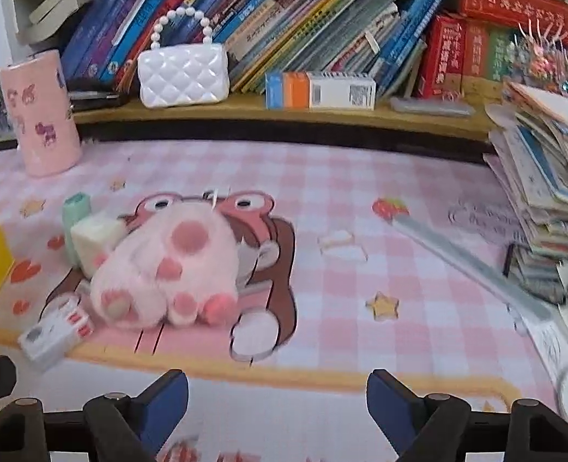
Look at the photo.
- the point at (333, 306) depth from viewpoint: 29.9 centimetres
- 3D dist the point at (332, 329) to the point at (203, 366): 9.4 centimetres
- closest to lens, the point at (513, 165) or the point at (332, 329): the point at (332, 329)
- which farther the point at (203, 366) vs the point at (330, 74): the point at (330, 74)
